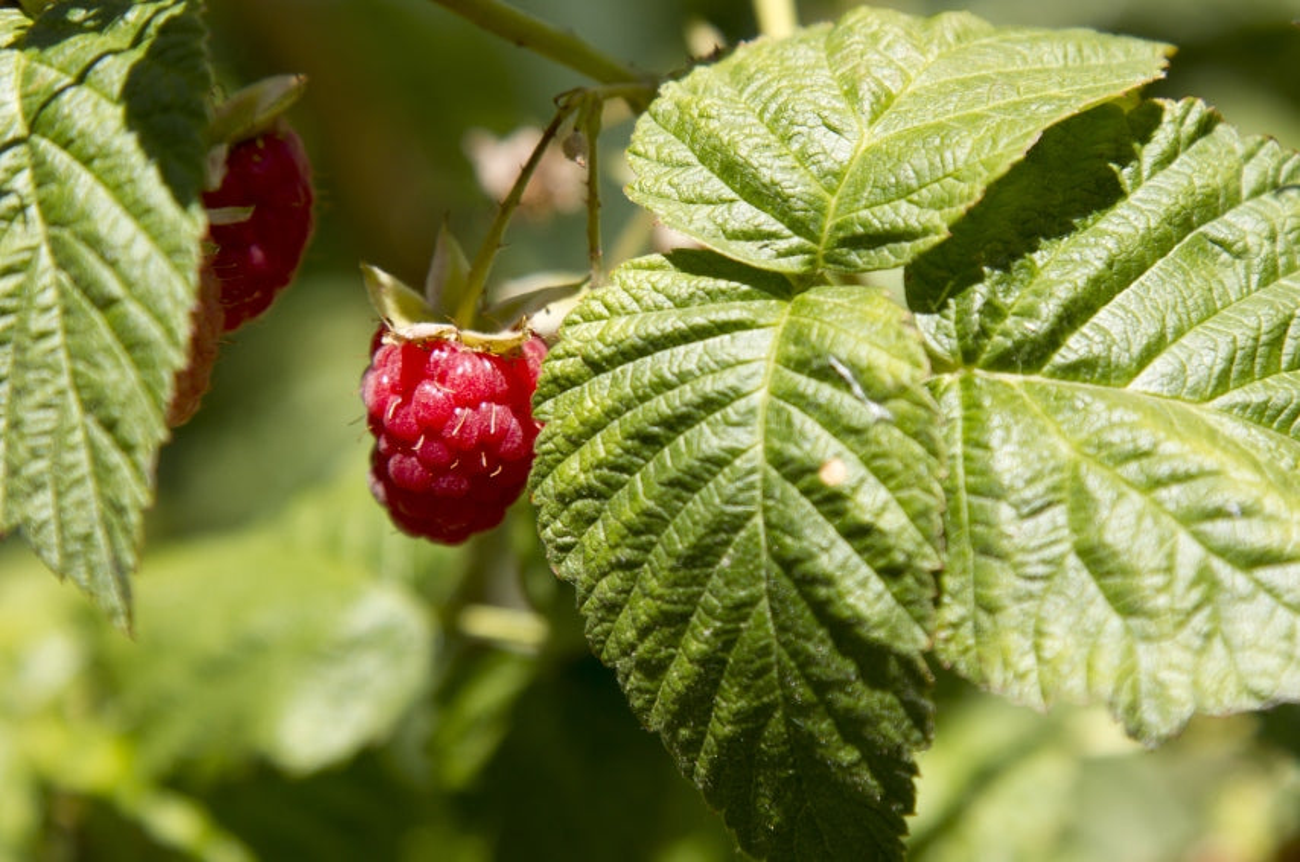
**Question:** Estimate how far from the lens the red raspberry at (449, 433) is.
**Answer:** 198 mm.

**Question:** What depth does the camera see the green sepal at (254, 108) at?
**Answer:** 204 mm.

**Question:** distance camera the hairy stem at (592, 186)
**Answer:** 198 mm.

